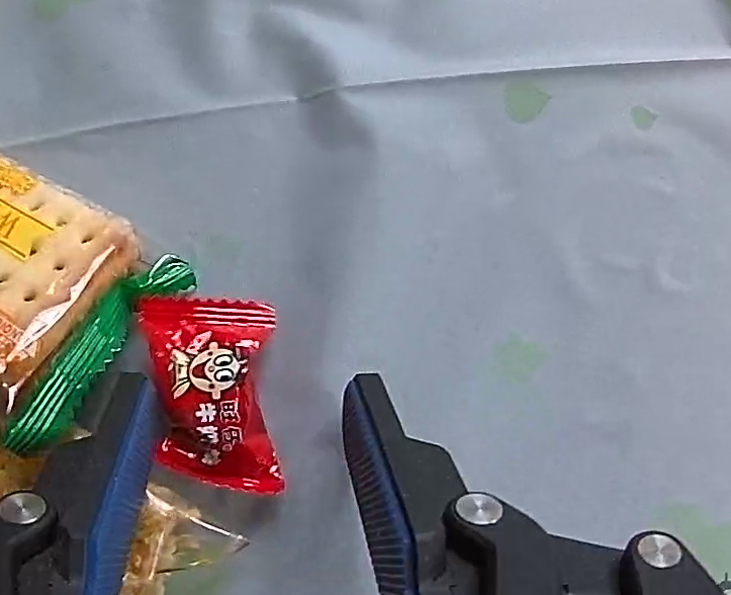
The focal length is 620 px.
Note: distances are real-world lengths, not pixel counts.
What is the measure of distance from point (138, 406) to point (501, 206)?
0.303ft

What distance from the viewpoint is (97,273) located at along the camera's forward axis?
118mm

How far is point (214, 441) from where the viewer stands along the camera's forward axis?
0.392ft

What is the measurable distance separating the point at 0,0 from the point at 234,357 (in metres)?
0.13

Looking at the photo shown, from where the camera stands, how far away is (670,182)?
14.7 centimetres

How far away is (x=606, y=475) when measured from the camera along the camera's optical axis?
13.4cm

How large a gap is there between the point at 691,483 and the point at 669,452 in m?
0.01

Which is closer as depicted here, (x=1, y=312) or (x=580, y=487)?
(x=1, y=312)

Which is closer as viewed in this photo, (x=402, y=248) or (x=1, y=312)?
(x=1, y=312)

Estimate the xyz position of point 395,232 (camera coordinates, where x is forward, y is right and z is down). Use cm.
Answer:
(14.2, 0.7, -1.5)

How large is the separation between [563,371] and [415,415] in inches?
1.41

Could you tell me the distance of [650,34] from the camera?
154 millimetres

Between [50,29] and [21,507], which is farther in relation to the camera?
[50,29]

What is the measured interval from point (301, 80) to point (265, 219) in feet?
0.12

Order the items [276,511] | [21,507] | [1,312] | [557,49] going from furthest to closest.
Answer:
[557,49]
[276,511]
[1,312]
[21,507]

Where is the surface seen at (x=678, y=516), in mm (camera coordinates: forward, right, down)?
(132, 78, 54)

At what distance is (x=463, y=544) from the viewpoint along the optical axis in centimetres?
8.0

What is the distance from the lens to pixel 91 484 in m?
0.08

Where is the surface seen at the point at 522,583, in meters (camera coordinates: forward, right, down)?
(0.070, 0.021, 0.036)

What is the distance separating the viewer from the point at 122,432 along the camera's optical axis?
0.09 m

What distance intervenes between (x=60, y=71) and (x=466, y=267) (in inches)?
4.65

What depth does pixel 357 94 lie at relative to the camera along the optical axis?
0.484ft

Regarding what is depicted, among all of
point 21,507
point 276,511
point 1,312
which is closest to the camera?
point 21,507
